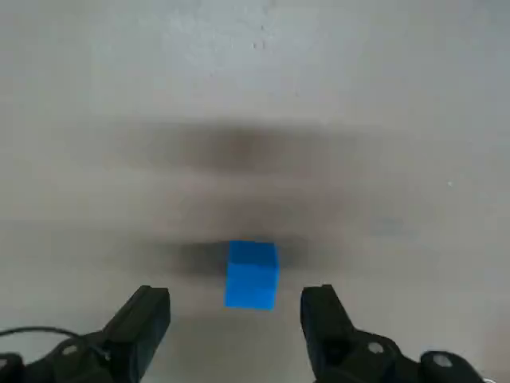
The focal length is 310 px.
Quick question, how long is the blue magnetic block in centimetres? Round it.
~5 cm

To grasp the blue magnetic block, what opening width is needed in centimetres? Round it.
~4 cm

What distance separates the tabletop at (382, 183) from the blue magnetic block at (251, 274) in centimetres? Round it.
~12 cm

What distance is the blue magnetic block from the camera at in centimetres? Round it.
~21 cm

